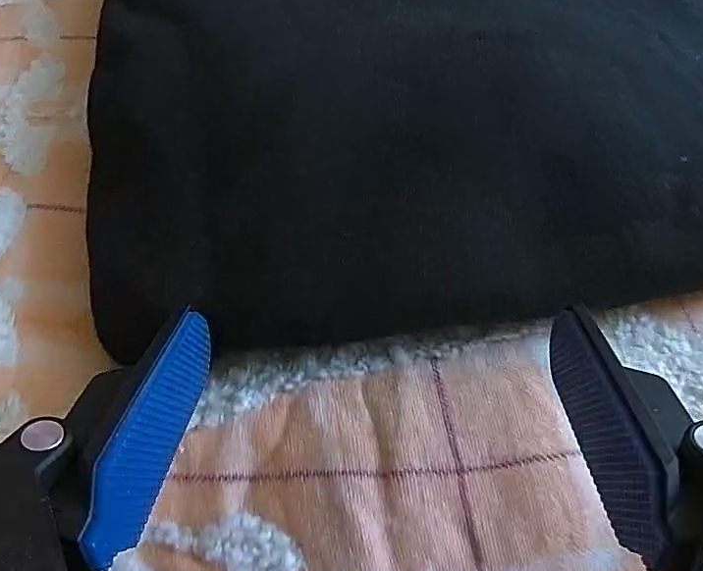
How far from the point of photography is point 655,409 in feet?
0.27

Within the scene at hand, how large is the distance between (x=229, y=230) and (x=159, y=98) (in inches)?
1.77

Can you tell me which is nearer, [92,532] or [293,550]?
[92,532]

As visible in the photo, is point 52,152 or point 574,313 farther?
point 52,152

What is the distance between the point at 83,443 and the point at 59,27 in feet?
0.59

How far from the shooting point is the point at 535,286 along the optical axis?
0.480 feet

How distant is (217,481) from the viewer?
0.426 feet

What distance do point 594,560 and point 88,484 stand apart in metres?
0.11

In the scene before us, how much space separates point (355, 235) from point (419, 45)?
0.06m

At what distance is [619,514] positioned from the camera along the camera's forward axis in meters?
0.08

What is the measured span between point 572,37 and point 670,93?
37 mm

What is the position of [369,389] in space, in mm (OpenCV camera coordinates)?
(4, 25, 145)

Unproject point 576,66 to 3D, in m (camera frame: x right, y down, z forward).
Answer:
(0.069, -0.065, 0.167)

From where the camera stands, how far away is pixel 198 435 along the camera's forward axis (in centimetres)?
13.4

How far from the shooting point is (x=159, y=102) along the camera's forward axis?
14.9cm

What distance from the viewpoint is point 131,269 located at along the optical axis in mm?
133

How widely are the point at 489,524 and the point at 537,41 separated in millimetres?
141

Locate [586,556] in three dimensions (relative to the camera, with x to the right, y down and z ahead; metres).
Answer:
(0.054, 0.067, 0.127)

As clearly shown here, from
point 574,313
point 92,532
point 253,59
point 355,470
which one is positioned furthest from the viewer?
point 253,59

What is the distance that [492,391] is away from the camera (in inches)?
5.74

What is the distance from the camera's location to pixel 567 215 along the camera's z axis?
14.9 cm

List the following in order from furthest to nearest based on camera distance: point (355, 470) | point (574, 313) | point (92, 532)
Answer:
point (355, 470) → point (574, 313) → point (92, 532)
